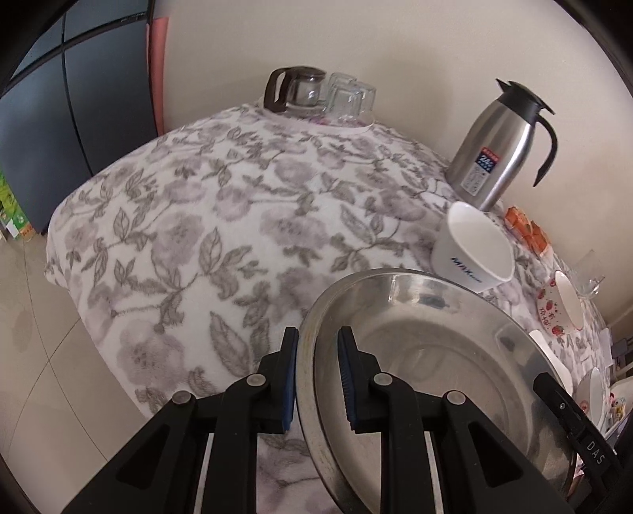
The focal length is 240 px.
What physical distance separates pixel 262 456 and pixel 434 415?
14.4 centimetres

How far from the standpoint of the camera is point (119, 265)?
0.656ft

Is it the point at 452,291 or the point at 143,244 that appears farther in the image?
the point at 143,244

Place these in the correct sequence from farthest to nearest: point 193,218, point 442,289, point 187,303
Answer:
point 193,218, point 187,303, point 442,289

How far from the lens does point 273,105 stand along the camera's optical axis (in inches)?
16.17

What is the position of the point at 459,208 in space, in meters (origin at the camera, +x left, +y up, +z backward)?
(-0.186, 0.082, -0.266)

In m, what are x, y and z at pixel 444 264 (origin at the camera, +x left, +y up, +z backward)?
(-0.147, 0.008, -0.251)

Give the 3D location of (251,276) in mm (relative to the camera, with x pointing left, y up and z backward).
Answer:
(60, -4, -225)

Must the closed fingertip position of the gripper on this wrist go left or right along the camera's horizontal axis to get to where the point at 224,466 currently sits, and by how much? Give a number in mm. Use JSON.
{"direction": "left", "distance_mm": 22}

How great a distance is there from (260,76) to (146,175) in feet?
2.03

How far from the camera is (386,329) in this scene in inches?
5.88

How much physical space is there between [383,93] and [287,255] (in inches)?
21.53

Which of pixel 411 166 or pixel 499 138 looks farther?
pixel 411 166

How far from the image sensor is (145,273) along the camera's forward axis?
20.2 centimetres

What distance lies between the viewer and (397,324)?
153mm

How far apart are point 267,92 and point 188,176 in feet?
0.84

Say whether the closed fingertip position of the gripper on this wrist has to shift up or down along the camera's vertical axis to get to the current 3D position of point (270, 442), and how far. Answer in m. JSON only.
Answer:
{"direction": "down", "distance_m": 0.095}

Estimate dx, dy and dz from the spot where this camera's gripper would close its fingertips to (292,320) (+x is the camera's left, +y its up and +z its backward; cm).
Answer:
(1.9, -0.7, -7.9)

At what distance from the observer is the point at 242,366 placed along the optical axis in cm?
17.9

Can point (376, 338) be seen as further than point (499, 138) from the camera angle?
No

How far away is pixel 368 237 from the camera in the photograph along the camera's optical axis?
11.05 inches

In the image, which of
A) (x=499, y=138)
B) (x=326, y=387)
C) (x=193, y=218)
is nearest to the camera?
(x=326, y=387)

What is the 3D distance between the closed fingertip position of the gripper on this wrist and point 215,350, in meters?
0.10

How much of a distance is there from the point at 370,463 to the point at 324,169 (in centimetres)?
36.0

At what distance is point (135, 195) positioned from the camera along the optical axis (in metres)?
0.26

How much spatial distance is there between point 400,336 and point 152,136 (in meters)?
1.48

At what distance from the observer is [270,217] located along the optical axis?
0.27m
